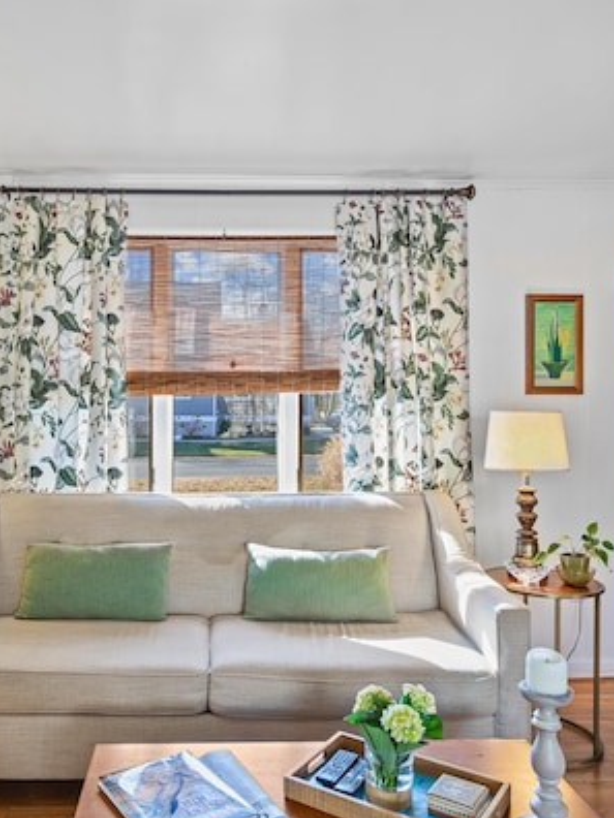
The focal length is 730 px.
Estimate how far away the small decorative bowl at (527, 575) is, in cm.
282.4
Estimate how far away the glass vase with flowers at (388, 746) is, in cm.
158.8
